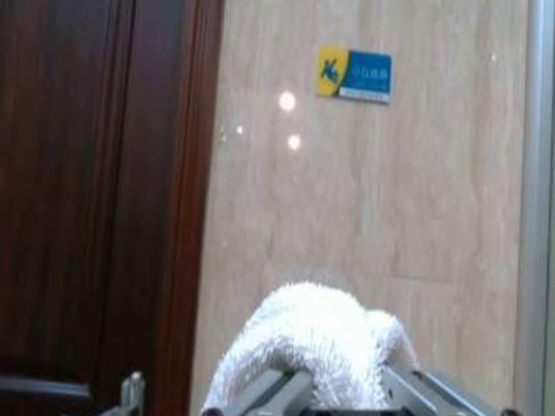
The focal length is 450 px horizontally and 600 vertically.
which of the point at (440, 121) and the towel near (307, 350) does the camera see from farther away the point at (440, 121)
Figure out whether the point at (150, 353) or the point at (389, 345) is nearer the camera. the point at (389, 345)
How far does the point at (541, 305) lie from the point of view of this shot? 649 mm
For the point at (252, 166) and the point at (329, 319), whose distance to the camera is larger? the point at (252, 166)
Is the point at (444, 297) at less than 900 mm from the camera? Yes or no? yes
